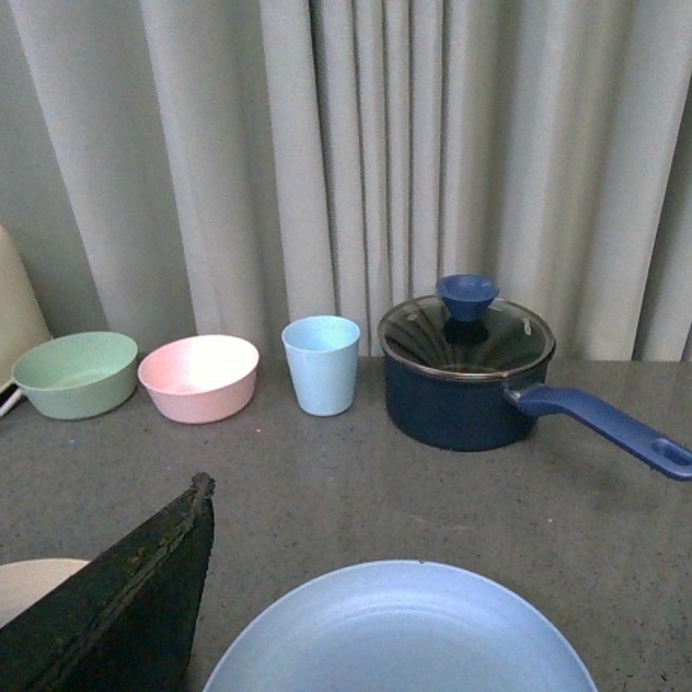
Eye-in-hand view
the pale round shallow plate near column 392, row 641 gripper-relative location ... left: 1.8 centimetres, then down: 27.0 centimetres, then forward: 16.6 centimetres
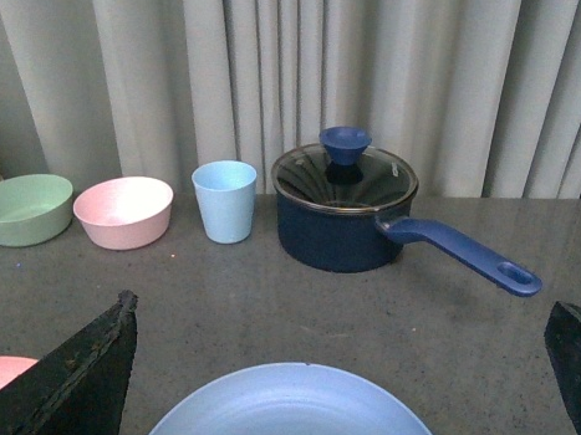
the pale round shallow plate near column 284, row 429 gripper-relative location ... left: 1.8 centimetres, then down: 26.9 centimetres, then forward: 16.5 centimetres
